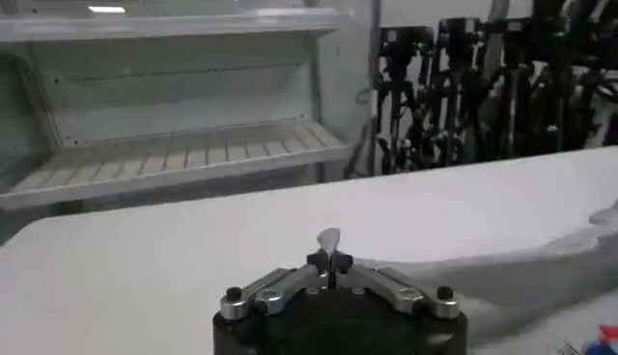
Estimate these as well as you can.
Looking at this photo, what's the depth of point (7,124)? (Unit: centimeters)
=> 86.7 cm
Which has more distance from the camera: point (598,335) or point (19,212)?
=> Point (19,212)
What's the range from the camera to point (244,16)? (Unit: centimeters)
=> 77.3 cm
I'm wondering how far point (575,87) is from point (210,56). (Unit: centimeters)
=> 142.4 cm
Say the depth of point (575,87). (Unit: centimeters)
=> 127.3 cm
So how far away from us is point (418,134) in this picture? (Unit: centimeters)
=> 105.2 cm
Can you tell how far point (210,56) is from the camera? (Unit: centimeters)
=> 110.8 cm
